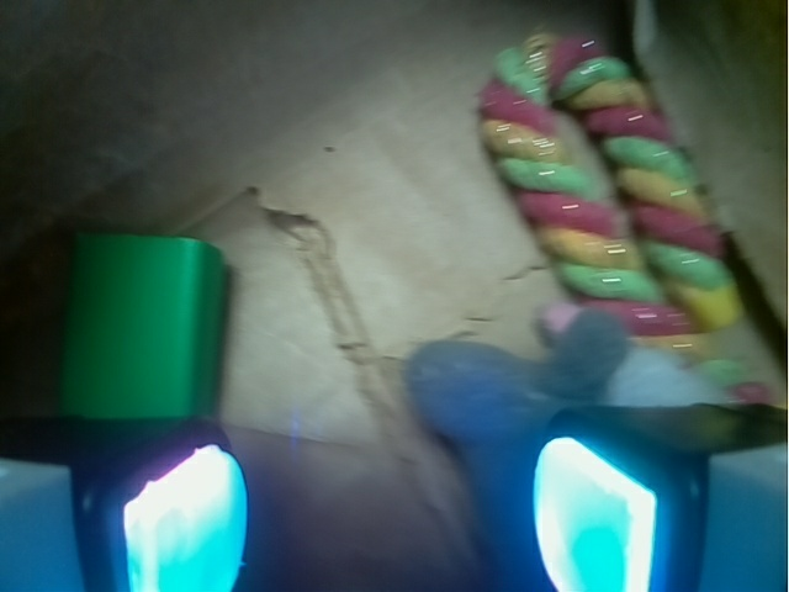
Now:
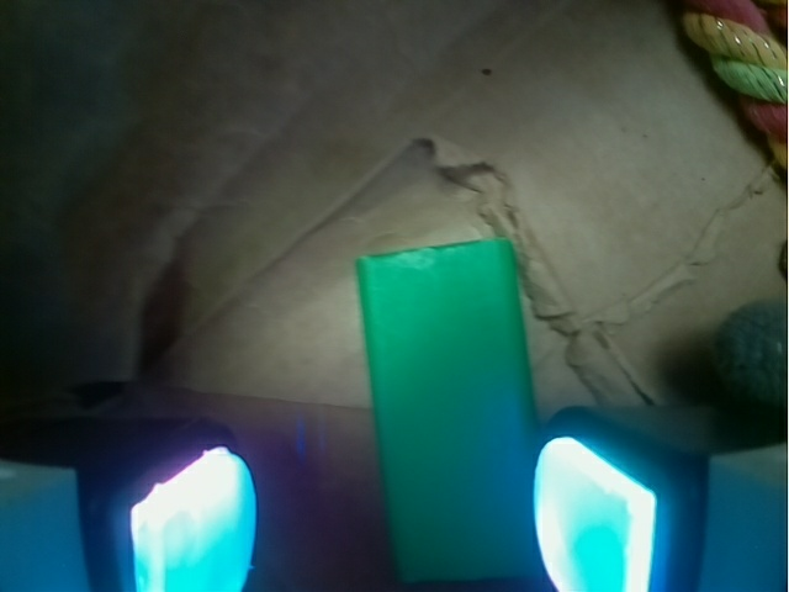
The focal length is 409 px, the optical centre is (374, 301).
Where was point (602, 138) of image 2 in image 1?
[411, 212]
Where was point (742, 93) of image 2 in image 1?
[525, 188]
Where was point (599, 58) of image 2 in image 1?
[419, 152]
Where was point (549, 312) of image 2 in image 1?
[349, 345]
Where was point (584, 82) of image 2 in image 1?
[404, 168]
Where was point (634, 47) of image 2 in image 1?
[448, 148]
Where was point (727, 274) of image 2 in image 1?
[503, 330]
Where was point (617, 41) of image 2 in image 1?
[435, 141]
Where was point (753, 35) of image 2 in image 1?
[536, 142]
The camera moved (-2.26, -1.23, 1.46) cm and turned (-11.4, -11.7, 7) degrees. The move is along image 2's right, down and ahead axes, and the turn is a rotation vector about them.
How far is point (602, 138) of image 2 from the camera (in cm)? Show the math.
Match in image 1: (411, 212)
Lens distortion: too large to triangulate
Estimated depth ≈ 8.7 cm
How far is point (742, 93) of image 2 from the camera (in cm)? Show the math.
Match in image 1: (525, 188)
Lens distortion: too large to triangulate
Estimated depth ≈ 7.7 cm
